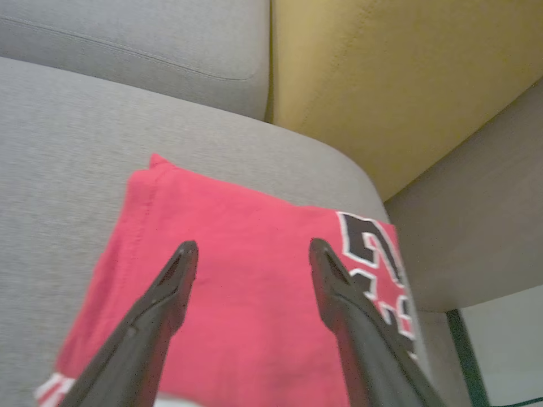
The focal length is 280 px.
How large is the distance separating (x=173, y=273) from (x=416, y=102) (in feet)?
1.430

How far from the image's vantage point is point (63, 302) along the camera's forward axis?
0.155m

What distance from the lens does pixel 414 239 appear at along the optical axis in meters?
0.568

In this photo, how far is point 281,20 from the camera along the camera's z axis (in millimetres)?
572

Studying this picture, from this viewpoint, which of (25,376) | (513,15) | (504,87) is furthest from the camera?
(504,87)

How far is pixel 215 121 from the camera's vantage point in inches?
13.14

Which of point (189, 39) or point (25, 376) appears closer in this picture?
point (25, 376)

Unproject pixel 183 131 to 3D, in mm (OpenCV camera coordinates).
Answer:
(-93, -75, 294)

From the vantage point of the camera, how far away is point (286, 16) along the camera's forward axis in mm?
550

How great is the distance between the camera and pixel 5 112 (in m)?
0.220

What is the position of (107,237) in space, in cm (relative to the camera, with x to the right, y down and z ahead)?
(-11.8, 2.4, 18.9)

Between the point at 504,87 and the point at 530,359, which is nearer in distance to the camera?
the point at 504,87

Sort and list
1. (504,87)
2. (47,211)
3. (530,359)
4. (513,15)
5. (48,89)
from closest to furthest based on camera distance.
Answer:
(47,211) → (48,89) → (513,15) → (504,87) → (530,359)

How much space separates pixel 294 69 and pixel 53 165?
1.247 feet

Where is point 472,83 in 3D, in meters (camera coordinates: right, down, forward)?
(0.269, -0.160, 0.401)

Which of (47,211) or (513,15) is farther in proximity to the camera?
(513,15)

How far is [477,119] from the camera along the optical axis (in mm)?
450

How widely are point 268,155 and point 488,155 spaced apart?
0.375 m

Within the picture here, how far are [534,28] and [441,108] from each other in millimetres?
126

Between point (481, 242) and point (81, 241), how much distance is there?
53.9cm

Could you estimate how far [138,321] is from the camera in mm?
67

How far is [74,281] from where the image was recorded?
16.5cm

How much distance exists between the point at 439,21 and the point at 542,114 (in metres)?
0.214
